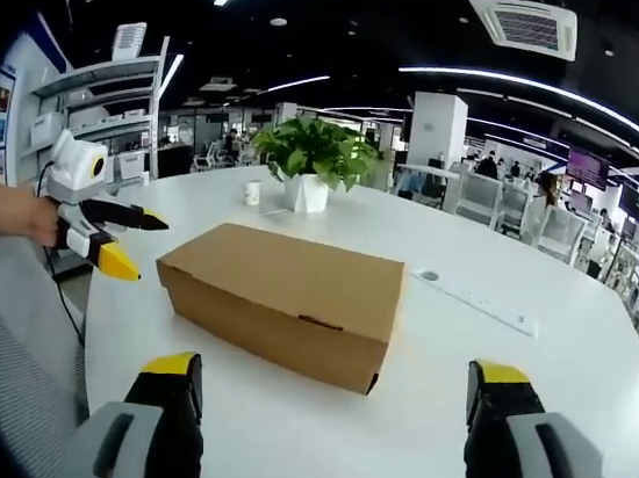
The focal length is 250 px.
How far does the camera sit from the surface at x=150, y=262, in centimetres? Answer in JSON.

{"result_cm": 42.5}

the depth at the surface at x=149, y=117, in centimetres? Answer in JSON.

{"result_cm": 153.6}

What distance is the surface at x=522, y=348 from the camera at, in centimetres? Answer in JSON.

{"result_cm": 25.5}

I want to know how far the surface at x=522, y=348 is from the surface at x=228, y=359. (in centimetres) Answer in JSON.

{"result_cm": 42.3}

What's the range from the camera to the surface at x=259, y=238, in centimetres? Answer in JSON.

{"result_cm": 34.6}

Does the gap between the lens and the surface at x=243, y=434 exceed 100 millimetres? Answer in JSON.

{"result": true}

